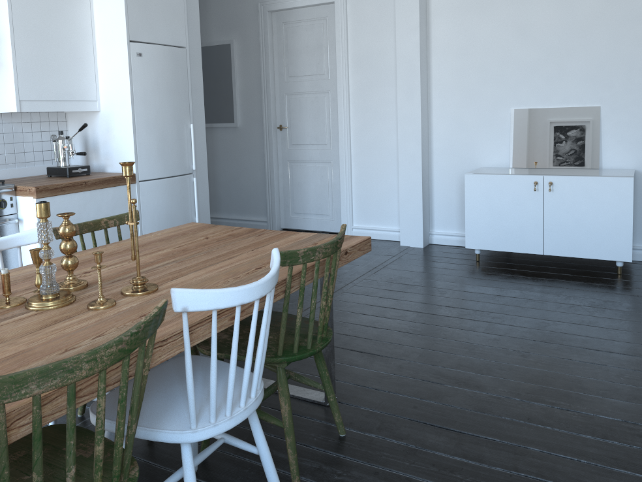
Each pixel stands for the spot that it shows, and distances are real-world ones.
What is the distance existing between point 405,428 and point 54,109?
304 centimetres

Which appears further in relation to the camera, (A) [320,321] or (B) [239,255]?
(B) [239,255]

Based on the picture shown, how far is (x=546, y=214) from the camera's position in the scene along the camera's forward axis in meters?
4.39

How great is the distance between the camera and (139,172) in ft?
13.4

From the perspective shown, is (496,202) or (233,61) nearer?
(496,202)

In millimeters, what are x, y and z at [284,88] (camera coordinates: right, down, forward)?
(-393, -1618, 5980)

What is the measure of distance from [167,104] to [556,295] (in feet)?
10.1

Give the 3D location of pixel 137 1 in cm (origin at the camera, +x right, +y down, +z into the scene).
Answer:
(-130, -169, 391)

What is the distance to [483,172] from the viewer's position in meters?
6.55

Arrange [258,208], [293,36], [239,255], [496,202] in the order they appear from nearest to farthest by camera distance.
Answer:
[239,255] < [496,202] < [293,36] < [258,208]

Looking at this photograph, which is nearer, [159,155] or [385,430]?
[385,430]

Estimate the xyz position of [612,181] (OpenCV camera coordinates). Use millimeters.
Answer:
(2098, -424, 4114)

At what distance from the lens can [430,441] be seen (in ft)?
7.53

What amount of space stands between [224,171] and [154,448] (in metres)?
4.54

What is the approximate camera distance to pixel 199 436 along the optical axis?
157 cm

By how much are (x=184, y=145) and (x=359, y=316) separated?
1.95 metres

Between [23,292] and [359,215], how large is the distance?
4.17 m

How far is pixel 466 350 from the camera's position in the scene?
309cm

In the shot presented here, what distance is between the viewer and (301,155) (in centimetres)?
605

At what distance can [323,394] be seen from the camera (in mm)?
2650

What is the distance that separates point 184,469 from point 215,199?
526 centimetres

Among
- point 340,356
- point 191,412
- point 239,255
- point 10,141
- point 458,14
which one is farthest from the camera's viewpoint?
point 458,14

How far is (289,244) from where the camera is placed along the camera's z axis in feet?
7.92
